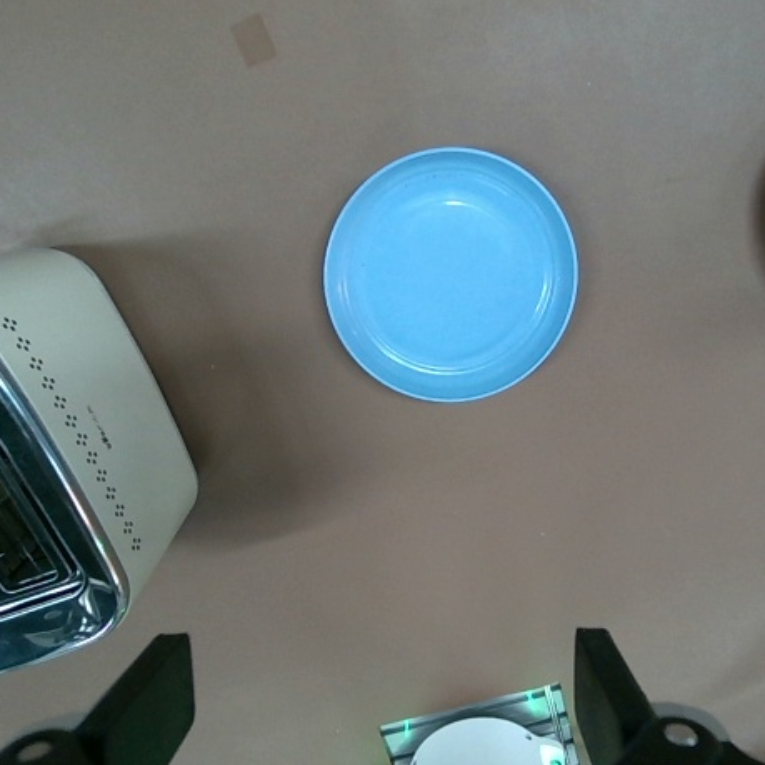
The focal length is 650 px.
If someone accidentally deleted half the image and the toaster vanished, which half went, left or right? Return JSON.
Answer: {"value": "left"}
To get the toaster out of the picture by the longest sideways route, do I slide it right or left? Return JSON.
Answer: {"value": "right"}
